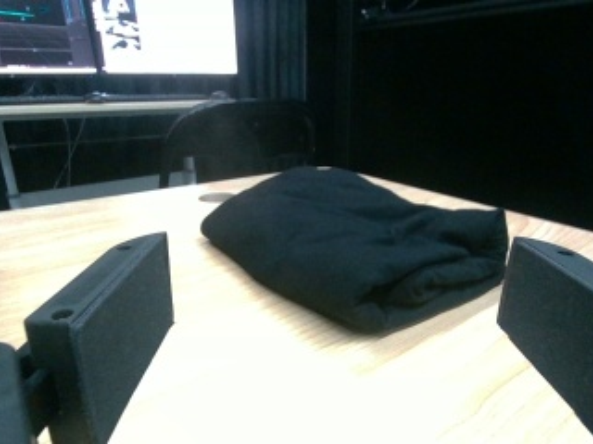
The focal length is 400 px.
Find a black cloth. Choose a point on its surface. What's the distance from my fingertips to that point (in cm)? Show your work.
Where the fingertips would meet: pixel (329, 248), depth: about 11.4 cm
Black cloth: pixel (377, 259), depth: about 22.6 cm
Ahead = object depth - fingertip depth = 22.6 - 11.4 = 11.2 cm
Right of the fingertips: about 3.7 cm
Down from the fingertips: about 1.4 cm
Total distance = sqrt(ahead^2 + right^2 + down^2) = sqrt(11.2^2 + 3.7^2 + 1.4^2) = 11.9 cm
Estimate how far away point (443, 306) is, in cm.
25.4
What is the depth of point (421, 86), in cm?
127.1
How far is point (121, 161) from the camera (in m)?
1.959
